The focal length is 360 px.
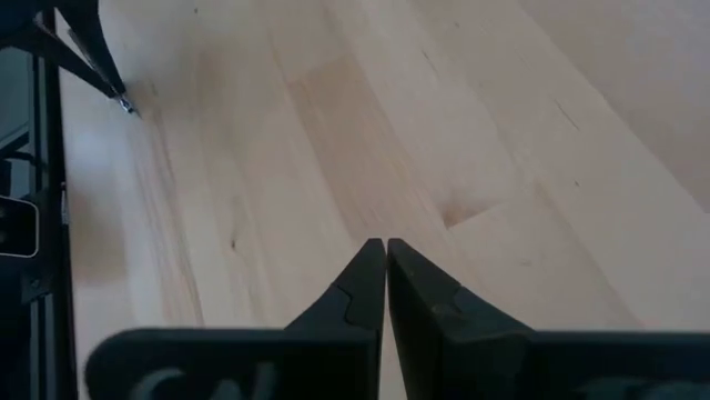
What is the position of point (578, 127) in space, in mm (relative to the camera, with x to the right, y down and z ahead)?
(107, -34, 169)

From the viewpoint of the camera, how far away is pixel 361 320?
0.197ft

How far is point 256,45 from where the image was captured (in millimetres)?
254

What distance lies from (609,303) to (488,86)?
0.117 metres

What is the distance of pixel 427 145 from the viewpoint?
0.626 ft

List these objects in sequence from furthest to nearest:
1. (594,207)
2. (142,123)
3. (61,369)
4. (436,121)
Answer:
(142,123) > (61,369) > (436,121) > (594,207)

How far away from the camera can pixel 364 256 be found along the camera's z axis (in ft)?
0.296

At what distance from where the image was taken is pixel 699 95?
157 millimetres

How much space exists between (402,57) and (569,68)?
0.089 meters

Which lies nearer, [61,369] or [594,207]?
[594,207]

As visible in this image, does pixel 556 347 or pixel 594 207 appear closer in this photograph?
pixel 556 347

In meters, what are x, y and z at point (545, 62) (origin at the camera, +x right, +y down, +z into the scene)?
(0.099, -0.070, 0.184)

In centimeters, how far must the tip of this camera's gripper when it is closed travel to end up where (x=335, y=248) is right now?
8.3

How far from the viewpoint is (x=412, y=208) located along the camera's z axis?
0.183m

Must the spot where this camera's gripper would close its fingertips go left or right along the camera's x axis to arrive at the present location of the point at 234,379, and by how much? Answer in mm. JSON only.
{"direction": "left", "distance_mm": 22}

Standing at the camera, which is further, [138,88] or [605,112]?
[138,88]

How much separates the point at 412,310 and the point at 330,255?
116 millimetres

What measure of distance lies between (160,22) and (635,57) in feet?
1.099

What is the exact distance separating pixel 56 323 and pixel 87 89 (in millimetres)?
193

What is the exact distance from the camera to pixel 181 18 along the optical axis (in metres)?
0.292

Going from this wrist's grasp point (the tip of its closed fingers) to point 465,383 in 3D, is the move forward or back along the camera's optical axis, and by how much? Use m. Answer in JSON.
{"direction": "back", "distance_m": 0.057}

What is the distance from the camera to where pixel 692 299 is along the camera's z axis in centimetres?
13.7

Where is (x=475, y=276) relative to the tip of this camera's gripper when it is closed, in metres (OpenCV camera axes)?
(0.045, 0.017, 0.055)

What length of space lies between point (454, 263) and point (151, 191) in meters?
0.203

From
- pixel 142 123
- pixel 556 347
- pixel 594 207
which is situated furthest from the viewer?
pixel 142 123

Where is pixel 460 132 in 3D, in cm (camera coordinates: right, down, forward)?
(5.6, -3.4, 18.7)

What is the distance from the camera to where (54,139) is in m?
0.289
